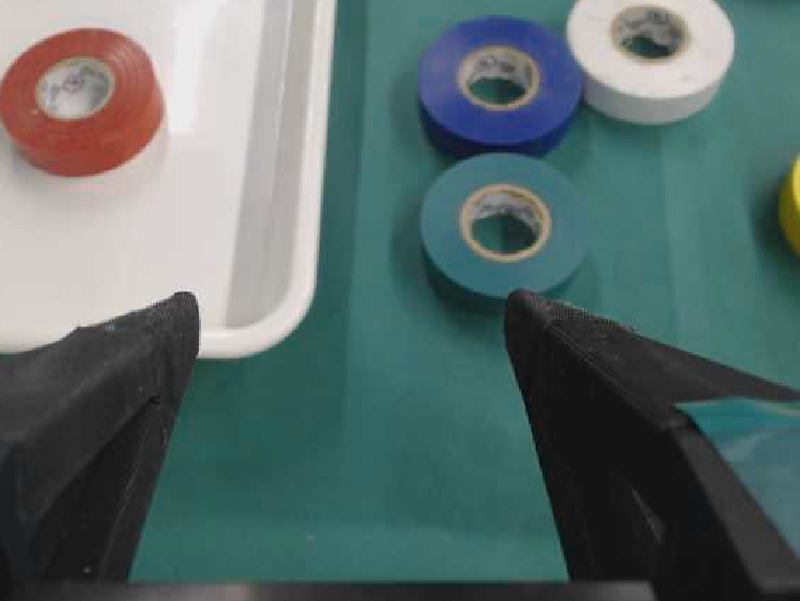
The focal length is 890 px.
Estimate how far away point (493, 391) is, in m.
0.36
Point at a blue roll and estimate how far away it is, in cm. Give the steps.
Pixel: (496, 47)
Edges: (420, 89), (583, 83)
Apparent span = √((583 - 420)² + (89 - 83)²) = 163 px
Real span ≈ 7.4 cm
Distance from the camera = focal length × real span / apparent span = 890 × 7.4 / 163 = 40.4 cm
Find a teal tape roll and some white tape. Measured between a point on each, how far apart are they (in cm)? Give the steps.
Teal tape roll: pixel (489, 186), depth ≈ 38.8 cm
White tape: pixel (651, 42), depth ≈ 44.2 cm
Difference in the image plane ≈ 11.7 cm
Depth difference = 44.2 - 38.8 = 5.4 cm
Distance = √(difference in the image plane² + depth difference²) = √(11.7² + 5.4²) = 12.9 cm
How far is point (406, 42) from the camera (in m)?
0.45
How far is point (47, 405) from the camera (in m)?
0.10
